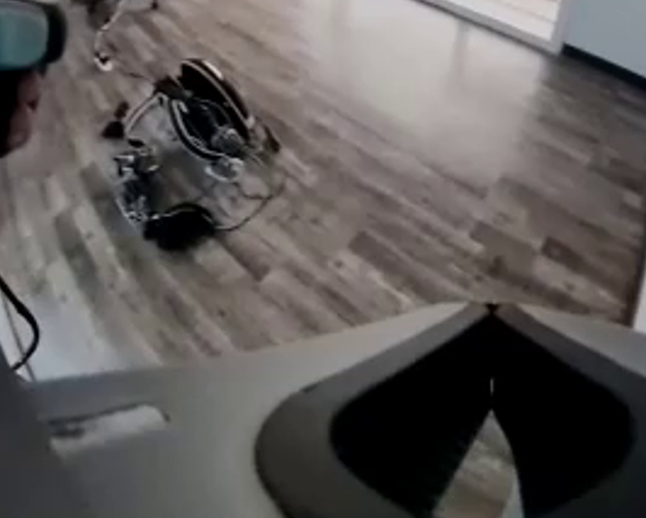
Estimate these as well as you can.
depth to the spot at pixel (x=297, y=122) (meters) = 1.81
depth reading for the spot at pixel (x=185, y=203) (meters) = 1.49
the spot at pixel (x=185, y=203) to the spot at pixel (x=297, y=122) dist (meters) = 0.66
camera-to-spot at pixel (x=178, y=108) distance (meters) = 1.42
